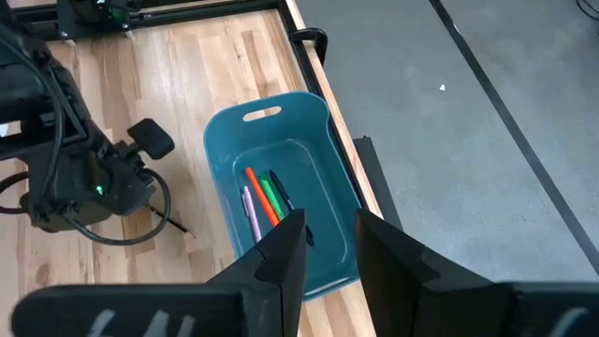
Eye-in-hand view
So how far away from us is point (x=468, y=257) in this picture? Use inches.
Estimated at 57.1in.
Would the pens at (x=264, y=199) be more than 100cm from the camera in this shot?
no
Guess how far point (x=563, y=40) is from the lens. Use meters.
2.135m or so.
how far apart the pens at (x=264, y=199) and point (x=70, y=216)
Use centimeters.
I get 26.4cm.
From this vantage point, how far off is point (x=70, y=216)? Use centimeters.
That's 30.3cm.
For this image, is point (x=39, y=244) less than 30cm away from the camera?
no
